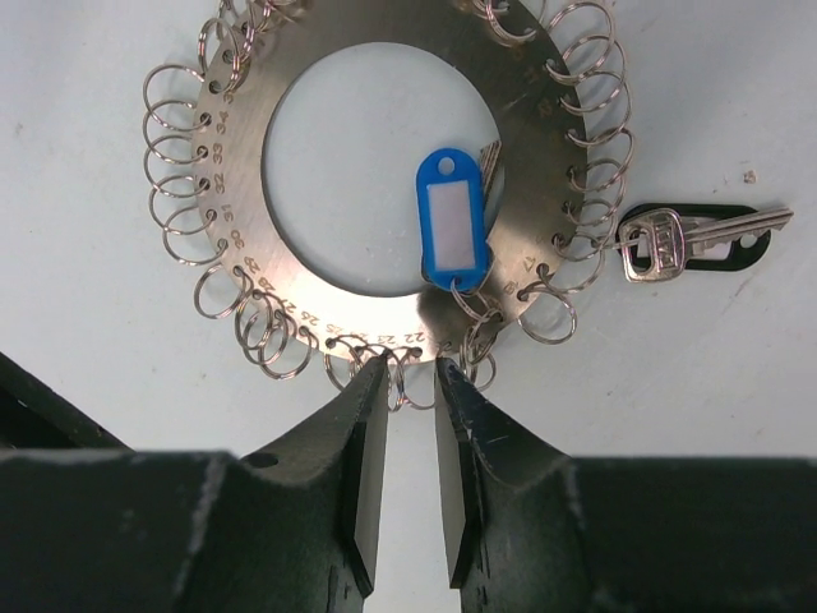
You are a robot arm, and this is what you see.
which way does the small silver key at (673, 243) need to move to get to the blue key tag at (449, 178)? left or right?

Left

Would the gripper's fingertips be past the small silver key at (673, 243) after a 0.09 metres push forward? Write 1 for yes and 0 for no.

1

